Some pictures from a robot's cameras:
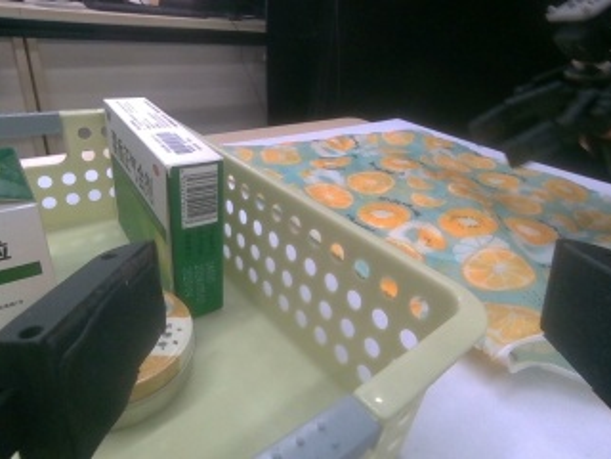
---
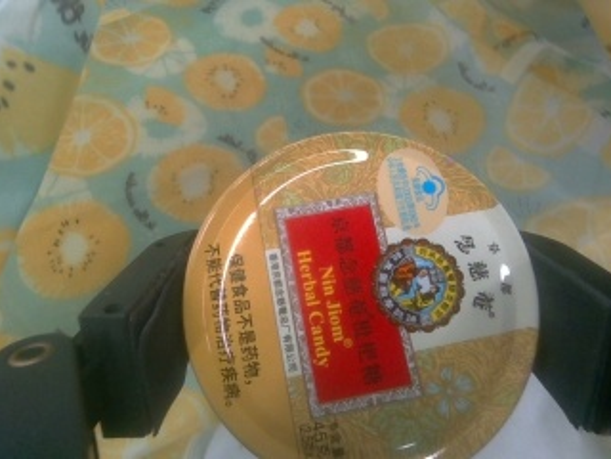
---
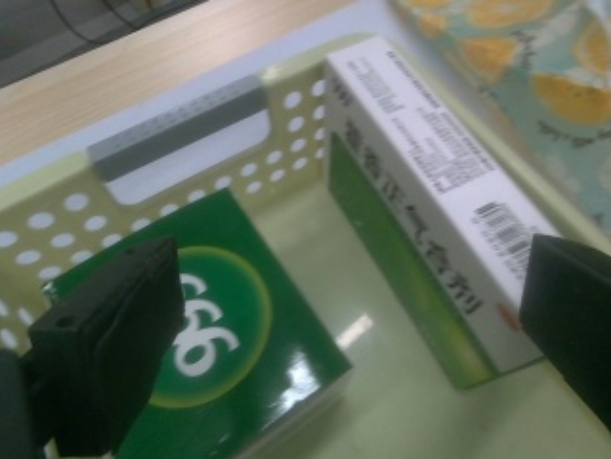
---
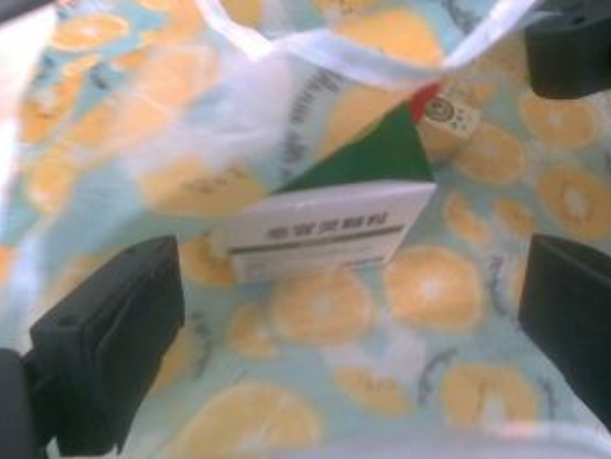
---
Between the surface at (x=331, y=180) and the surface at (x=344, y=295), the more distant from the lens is the surface at (x=344, y=295).
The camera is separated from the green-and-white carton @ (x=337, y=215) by 14.9 centimeters.
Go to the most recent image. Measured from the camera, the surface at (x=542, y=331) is 8.8 centimeters away.
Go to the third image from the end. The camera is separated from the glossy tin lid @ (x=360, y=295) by 7.1 centimeters.
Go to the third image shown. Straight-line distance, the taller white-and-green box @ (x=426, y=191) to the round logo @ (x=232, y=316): 8.0 centimeters.
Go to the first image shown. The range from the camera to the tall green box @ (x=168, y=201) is 19.5 centimeters.
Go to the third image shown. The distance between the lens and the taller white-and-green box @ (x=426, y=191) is 14.5 centimeters.
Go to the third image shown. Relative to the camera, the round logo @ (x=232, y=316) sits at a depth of 13.9 centimeters.
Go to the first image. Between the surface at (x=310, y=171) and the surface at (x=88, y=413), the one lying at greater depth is the surface at (x=310, y=171).
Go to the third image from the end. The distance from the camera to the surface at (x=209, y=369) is 6.9 centimeters.
